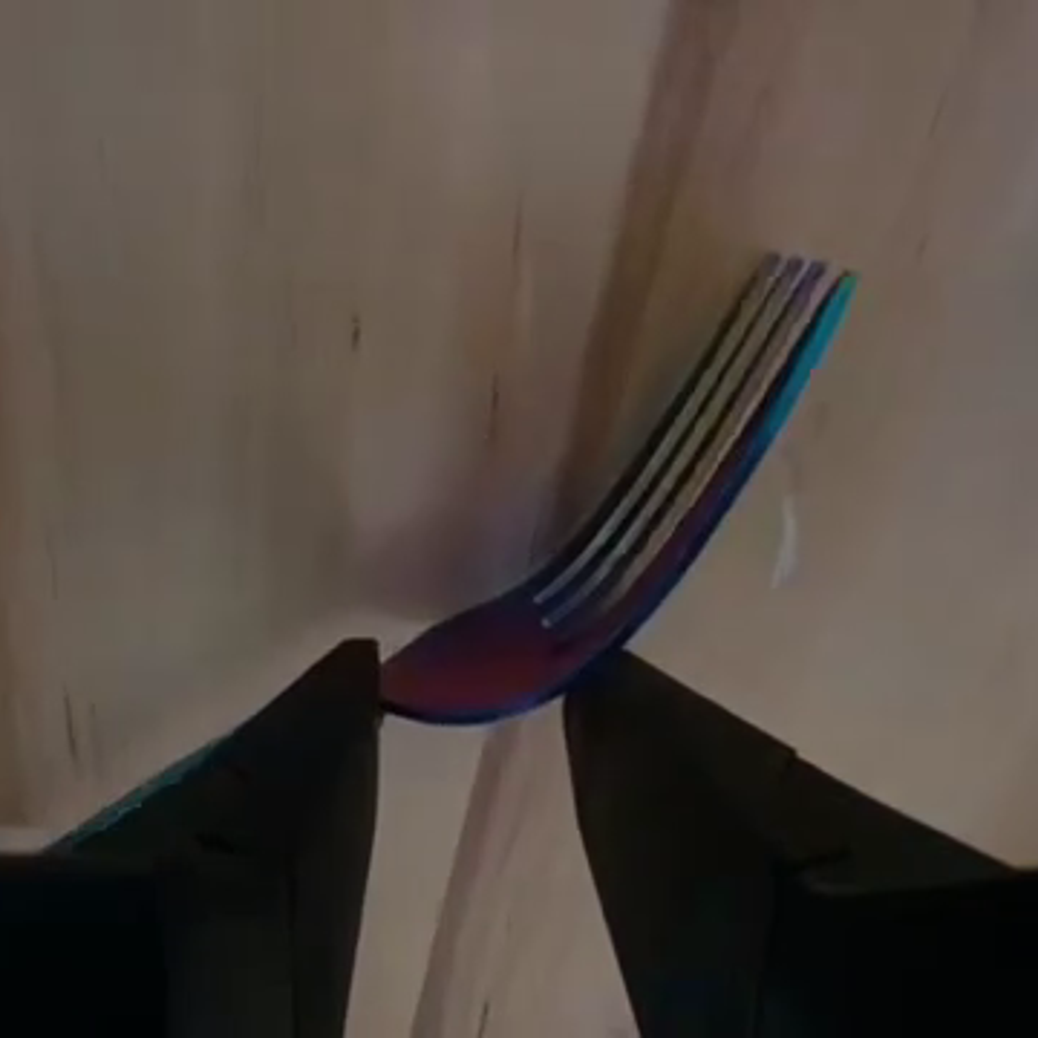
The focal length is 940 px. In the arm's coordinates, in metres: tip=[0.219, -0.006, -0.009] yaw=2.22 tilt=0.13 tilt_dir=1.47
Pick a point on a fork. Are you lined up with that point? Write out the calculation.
Fork: pixel (494, 661)
Where the gripper would land: (487, 690)
Error right in the picture ≈ 0.000 m
Error up in the picture ≈ 0.005 m
Picture right, in the arm's axes = (cos(yaw), sin(yaw)) = (cos(2.22), sin(2.22)) = (-0.605, 0.797)
Picture up, in the arm's axes = (-sin(yaw), cos(yaw)) = (-0.797, -0.605)
Move = error right × picture right + error up × picture up = 0.000 × (-0.605, 0.797) + 0.005 × (-0.797, -0.605) = (-0.004, -0.003) m
Target = tip + move = (0.219, -0.006) + (-0.004, -0.003) = (0.215, -0.009) m
Distance to move = √((-0.004)² + (-0.003)²) = 0.005 m
Lined up (within 0.02 m)? 0.005 < 0.02, so yes
